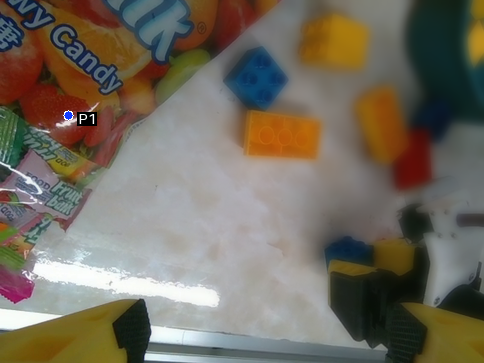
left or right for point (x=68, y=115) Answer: left
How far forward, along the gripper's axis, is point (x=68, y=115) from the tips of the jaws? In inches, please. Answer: 3.1in
